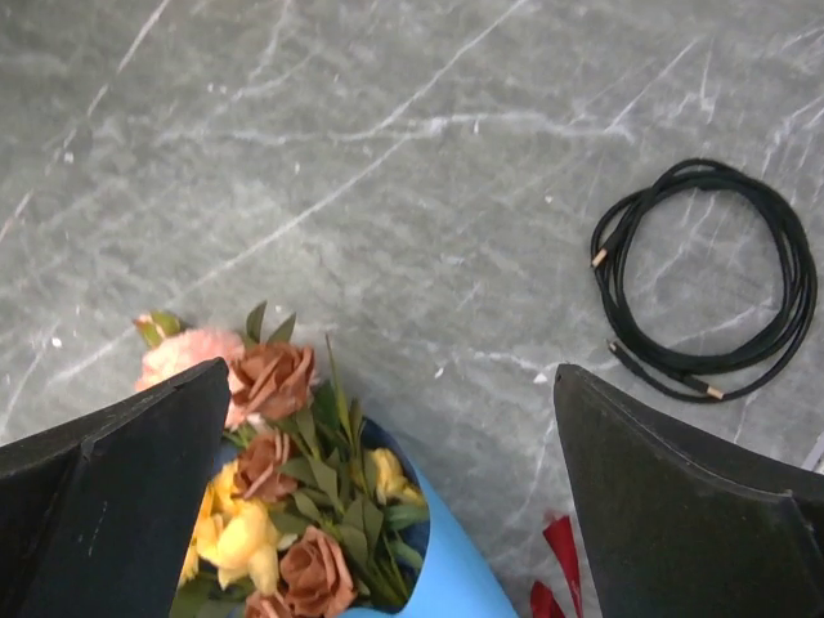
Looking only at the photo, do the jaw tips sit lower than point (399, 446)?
no
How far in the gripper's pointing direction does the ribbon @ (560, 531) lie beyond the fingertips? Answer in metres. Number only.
0.055
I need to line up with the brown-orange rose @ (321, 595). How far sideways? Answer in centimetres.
left: 4.7
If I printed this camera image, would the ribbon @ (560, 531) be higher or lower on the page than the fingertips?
lower
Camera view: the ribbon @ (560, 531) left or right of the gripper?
right
